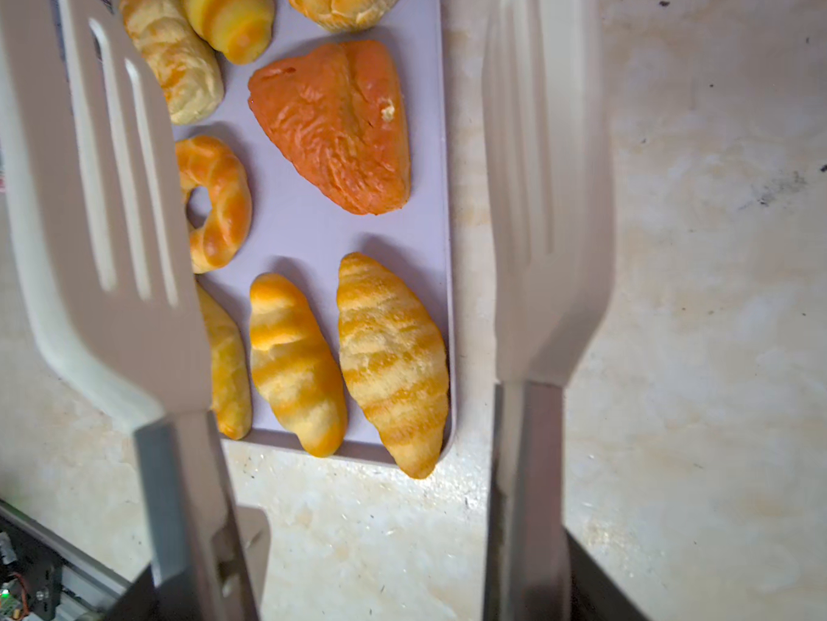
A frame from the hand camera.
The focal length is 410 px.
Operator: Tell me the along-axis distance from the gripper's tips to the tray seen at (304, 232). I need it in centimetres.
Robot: 23.6 centimetres
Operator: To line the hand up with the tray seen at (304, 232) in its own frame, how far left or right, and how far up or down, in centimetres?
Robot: left by 4.2 centimetres and down by 2.5 centimetres
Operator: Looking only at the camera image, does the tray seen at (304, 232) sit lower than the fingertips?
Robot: no
